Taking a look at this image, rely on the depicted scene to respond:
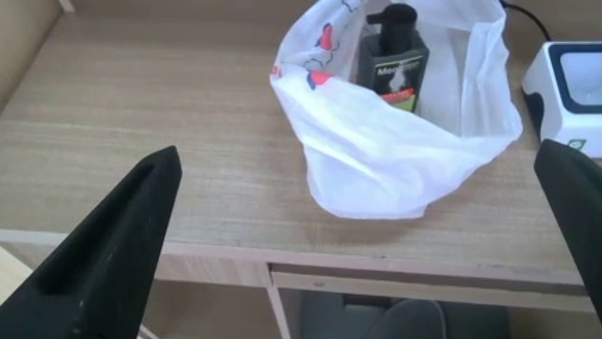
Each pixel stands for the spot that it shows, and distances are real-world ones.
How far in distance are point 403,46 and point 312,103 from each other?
0.11 meters

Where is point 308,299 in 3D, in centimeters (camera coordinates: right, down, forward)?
(2.1, 31.4, 110.2)

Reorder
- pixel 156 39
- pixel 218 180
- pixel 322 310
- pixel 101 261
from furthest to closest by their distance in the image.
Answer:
pixel 322 310 > pixel 156 39 > pixel 218 180 > pixel 101 261

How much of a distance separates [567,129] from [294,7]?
369mm

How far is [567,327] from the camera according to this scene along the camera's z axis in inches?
32.16

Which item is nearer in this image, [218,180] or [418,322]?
[218,180]

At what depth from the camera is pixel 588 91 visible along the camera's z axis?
0.45 metres

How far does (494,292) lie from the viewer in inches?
19.37

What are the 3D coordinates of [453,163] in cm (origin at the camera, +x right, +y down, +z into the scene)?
(13.5, -0.4, 40.0)

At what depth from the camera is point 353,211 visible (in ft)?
1.27

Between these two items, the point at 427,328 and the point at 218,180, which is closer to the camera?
the point at 218,180

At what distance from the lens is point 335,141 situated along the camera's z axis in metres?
0.38

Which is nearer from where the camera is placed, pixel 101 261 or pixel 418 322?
pixel 101 261

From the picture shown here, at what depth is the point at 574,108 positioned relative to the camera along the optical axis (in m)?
0.44

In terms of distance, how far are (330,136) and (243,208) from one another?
4.70 inches

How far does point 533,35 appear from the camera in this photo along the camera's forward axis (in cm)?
58.5

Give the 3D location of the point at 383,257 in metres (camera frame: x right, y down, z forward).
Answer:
(0.076, 0.080, 0.413)

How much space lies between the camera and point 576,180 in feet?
0.35

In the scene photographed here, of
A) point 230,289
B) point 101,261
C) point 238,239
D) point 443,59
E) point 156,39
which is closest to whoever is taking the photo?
point 101,261

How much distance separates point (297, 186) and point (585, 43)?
336 mm

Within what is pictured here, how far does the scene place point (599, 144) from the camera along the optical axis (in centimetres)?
45.0

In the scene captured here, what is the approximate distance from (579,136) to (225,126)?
360 millimetres

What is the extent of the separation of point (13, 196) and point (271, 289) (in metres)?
0.31
